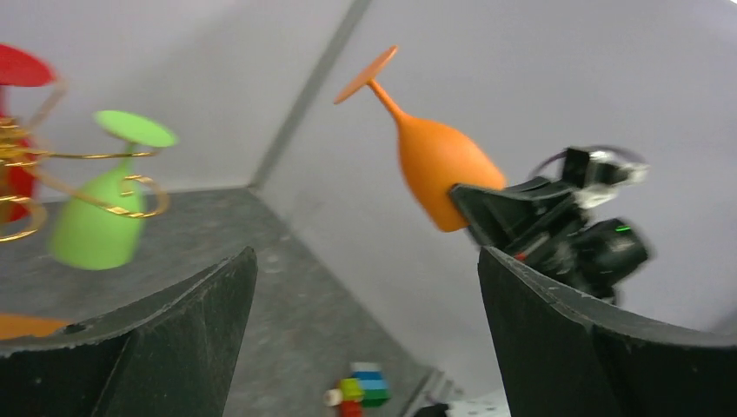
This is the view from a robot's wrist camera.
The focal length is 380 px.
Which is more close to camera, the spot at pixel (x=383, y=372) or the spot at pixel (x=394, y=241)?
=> The spot at pixel (x=383, y=372)
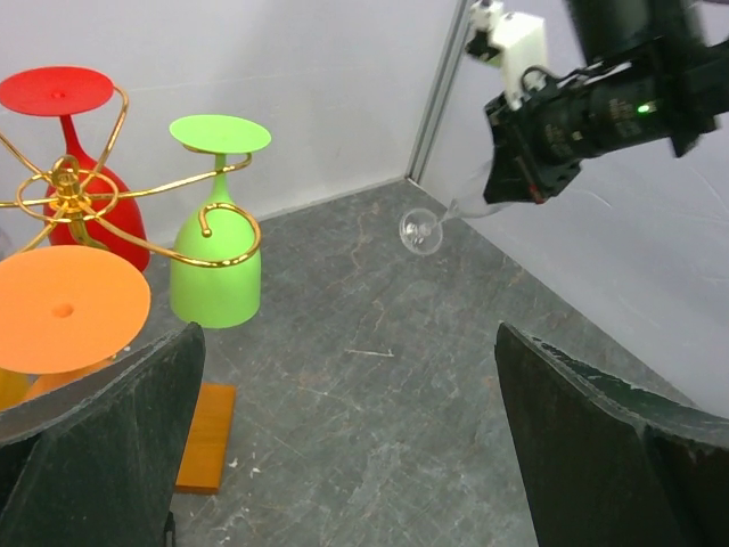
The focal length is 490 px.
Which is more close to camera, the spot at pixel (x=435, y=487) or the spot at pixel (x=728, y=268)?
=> The spot at pixel (x=435, y=487)
